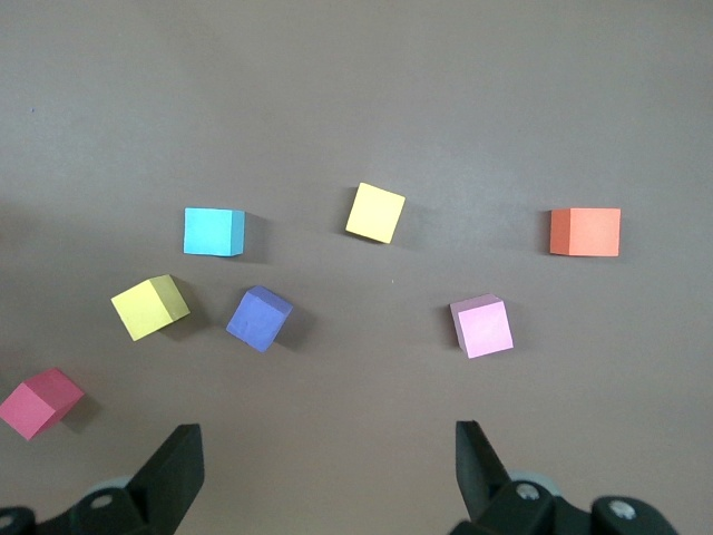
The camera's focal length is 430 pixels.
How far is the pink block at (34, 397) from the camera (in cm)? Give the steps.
Actual size ≈ 6.8 cm
Endpoints: (21, 384), (57, 420)
Size in pixels = √((57 - 21)² + (420 - 384)²) = 51 px
Depth = focal length × actual size / size in pixels = 430 × 6.8 / 51 = 57.3 cm
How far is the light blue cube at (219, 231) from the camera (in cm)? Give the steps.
Actual size ≈ 7.6 cm
Endpoints: (185, 230), (244, 233)
Size in pixels = √((244 - 185)² + (233 - 230)²) = 59 px
Depth = focal length × actual size / size in pixels = 430 × 7.6 / 59 = 55.4 cm
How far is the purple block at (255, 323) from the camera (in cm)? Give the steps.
Actual size ≈ 7.5 cm
Endpoints: (245, 341), (273, 293)
Size in pixels = √((273 - 245)² + (341 - 293)²) = 56 px
Depth = focal length × actual size / size in pixels = 430 × 7.5 / 56 = 57.6 cm
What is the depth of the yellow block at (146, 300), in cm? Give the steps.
Actual size ≈ 6.2 cm
Endpoints: (139, 285), (161, 327)
Size in pixels = √((161 - 139)² + (327 - 285)²) = 47 px
Depth = focal length × actual size / size in pixels = 430 × 6.2 / 47 = 56.7 cm
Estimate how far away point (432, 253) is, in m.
0.60
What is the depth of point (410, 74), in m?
0.58
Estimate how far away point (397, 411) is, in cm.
62.1
